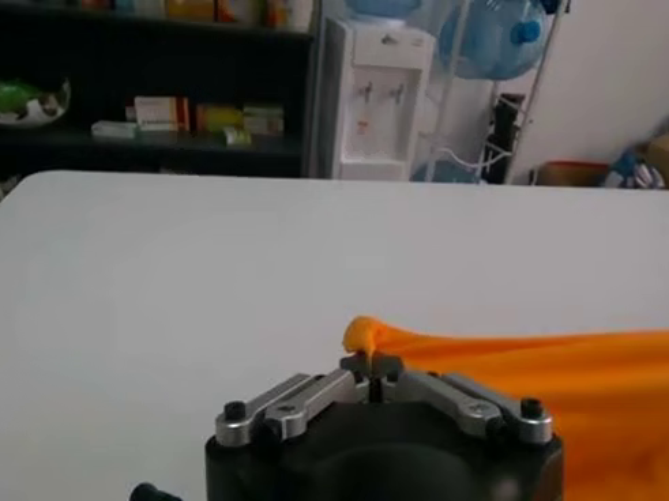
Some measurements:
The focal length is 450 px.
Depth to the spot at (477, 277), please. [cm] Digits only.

42.9

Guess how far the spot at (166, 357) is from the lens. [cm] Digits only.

31.2

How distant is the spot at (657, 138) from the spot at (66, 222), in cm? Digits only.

263.8

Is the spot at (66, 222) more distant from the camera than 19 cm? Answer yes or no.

Yes

